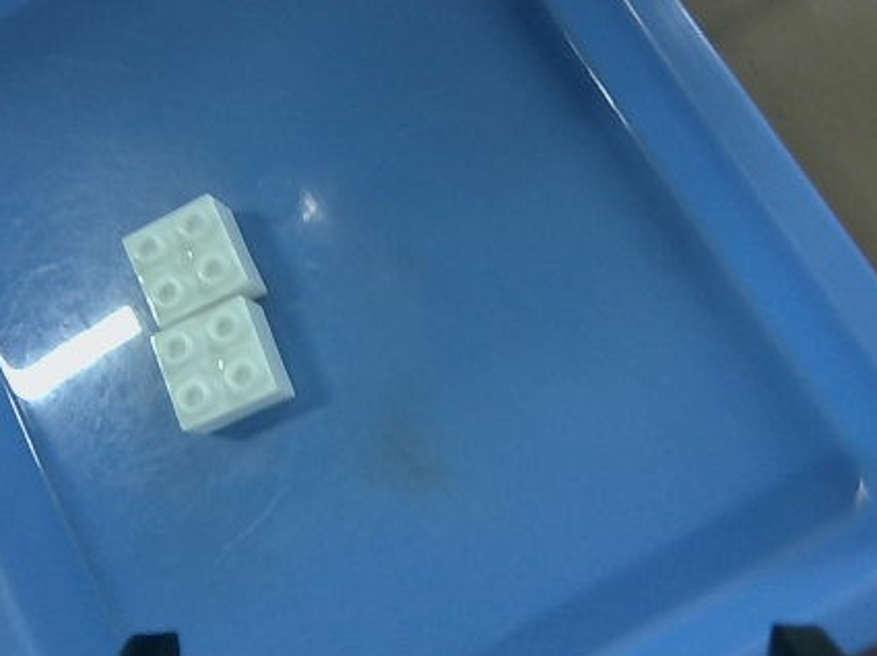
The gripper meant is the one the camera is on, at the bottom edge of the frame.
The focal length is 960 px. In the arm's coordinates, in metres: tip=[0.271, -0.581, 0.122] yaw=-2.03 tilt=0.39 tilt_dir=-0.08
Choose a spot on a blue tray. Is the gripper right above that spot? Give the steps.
Blue tray: pixel (622, 419)
Where the gripper would land: (509, 607)
Error right in the image ≈ 0.036 m
Error up in the image ≈ 0.052 m
Image right, in the arm's axes = (cos(yaw), sin(yaw)) = (cos(-2.03), sin(-2.03)) = (-0.443, -0.896)
Image up, in the arm's axes = (-sin(yaw), cos(yaw)) = (0.896, -0.443)
Move = error right × image right + error up × image up = 0.036 × (-0.443, -0.896) + 0.052 × (0.896, -0.443) = (0.031, -0.055) m
New position = tip + move = (0.271, -0.581) + (0.031, -0.055) = (0.302, -0.636) m
Length of the move = √(0.031² + (-0.055)²) = 0.063 m
Lined up (within 0.02 m)? 0.063 ≥ 0.02, so no
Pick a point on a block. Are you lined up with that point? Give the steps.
Block: pixel (217, 357)
Where the gripper would land: (509, 607)
Error right in the image ≈ -0.082 m
Error up in the image ≈ 0.074 m
Image right, in the arm's axes = (cos(yaw), sin(yaw)) = (cos(-2.03), sin(-2.03)) = (-0.443, -0.896)
Image up, in the arm's axes = (-sin(yaw), cos(yaw)) = (0.896, -0.443)
Move = error right × image right + error up × image up = -0.082 × (-0.443, -0.896) + 0.074 × (0.896, -0.443) = (0.103, 0.041) m
New position = tip + move = (0.271, -0.581) + (0.103, 0.041) = (0.374, -0.540) m
Length of the move = √(0.103² + 0.041²) = 0.111 m
Lined up (within 0.02 m)? 0.111 ≥ 0.02, so no
